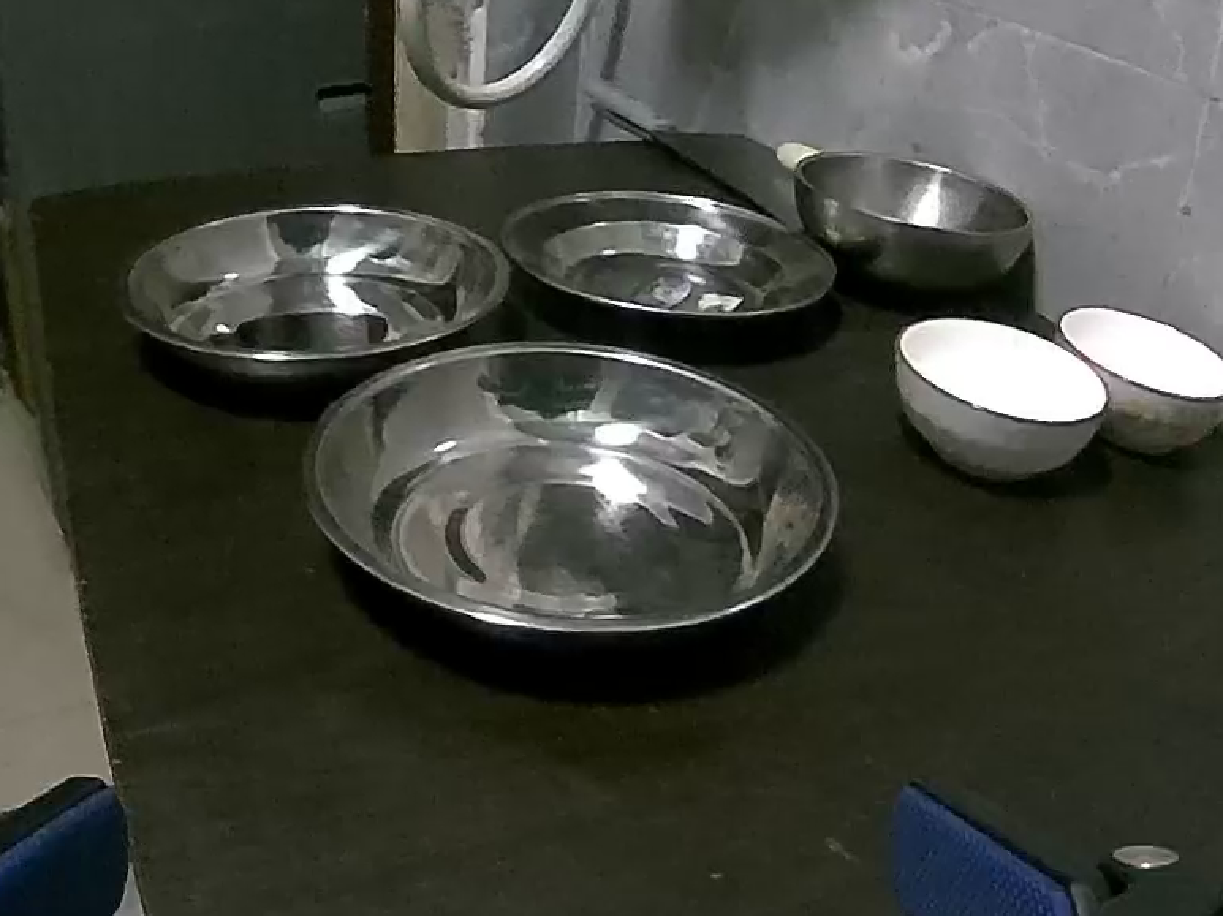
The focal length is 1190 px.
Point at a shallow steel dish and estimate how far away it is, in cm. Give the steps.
Location: (526, 488)
Edge pixels: (306, 472), (835, 511)
Span in pixels = √((835 - 306)² + (511 - 472)²) = 530 px
Physical span ≈ 16.4 cm
Distance from the camera = focal length · physical span / span in pixels = 1190 · 16.4 / 530 = 36.8 cm
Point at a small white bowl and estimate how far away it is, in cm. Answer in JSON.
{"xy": [1000, 402], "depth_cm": 45.0}
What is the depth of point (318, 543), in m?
0.385
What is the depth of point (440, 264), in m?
0.543
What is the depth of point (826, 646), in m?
0.352
